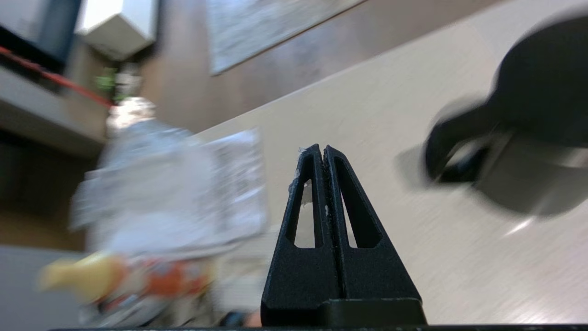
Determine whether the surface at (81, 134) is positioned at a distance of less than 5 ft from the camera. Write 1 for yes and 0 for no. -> 0
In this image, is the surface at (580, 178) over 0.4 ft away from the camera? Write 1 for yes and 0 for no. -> 1
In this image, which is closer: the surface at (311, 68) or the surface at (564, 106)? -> surface at (564, 106)
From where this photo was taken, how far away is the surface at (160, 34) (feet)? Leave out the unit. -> 8.4
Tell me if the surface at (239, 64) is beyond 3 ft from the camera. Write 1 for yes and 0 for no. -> 1
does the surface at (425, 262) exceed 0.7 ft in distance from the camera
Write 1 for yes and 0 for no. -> 1
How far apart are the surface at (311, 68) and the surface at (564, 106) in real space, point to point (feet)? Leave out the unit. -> 5.2
